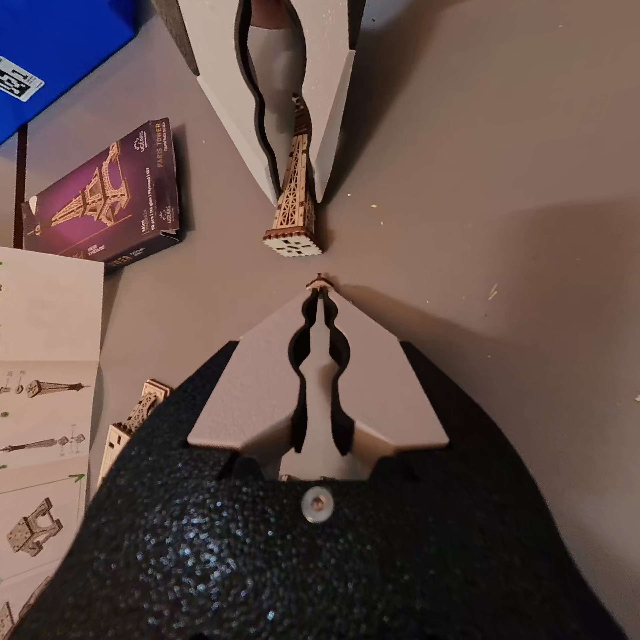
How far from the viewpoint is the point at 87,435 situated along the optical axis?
0.226 meters

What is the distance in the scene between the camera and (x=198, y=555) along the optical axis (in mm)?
44

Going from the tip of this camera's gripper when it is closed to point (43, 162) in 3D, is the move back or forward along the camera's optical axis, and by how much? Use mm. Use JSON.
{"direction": "forward", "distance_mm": 133}

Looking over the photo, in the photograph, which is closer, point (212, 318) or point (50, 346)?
point (212, 318)

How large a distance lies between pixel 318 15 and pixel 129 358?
24.7 centimetres

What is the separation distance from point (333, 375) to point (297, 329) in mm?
64

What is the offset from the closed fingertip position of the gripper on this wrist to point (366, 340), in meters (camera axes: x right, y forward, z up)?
(0.017, -0.055, -0.022)

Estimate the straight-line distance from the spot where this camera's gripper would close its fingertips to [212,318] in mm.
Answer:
87

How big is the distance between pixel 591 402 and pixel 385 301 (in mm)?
97

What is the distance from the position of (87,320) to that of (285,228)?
199mm

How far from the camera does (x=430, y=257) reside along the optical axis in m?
0.141

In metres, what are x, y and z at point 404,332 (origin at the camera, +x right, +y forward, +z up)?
(0.045, 0.143, -0.006)

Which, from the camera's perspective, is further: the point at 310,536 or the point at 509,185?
the point at 509,185

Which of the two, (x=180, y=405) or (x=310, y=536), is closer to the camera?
(x=310, y=536)

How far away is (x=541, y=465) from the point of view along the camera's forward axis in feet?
0.390

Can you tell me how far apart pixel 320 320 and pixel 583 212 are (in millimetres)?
132

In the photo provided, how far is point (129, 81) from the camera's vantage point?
0.240 metres

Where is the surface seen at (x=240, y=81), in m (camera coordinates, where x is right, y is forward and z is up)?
(-0.035, 0.119, 0.105)

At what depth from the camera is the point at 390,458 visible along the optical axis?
0.198ft

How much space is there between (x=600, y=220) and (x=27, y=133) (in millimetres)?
517

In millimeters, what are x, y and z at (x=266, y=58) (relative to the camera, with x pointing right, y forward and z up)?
(-37, 186, 181)

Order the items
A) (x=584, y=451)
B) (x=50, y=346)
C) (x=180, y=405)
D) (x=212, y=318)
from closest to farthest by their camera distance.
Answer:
1. (x=180, y=405)
2. (x=584, y=451)
3. (x=212, y=318)
4. (x=50, y=346)

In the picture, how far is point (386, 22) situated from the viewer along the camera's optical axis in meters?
0.155

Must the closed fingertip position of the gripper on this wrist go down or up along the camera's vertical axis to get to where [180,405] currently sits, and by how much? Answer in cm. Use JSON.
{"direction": "down", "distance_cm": 3.8}

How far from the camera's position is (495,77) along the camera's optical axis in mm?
133

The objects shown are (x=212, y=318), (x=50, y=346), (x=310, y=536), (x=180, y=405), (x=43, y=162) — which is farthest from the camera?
(x=43, y=162)

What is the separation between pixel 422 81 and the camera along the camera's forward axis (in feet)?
0.480
